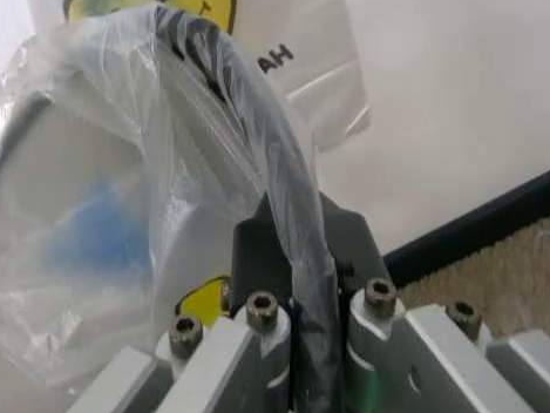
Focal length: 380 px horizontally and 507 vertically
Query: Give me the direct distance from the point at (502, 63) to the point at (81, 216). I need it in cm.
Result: About 40.7 centimeters
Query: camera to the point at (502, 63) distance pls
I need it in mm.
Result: About 400 millimeters
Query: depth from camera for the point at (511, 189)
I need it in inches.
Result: About 19.0 inches
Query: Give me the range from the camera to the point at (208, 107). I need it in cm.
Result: About 13.6 centimeters
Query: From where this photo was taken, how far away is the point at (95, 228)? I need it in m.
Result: About 0.186 meters
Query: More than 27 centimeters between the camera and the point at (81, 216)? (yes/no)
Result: No
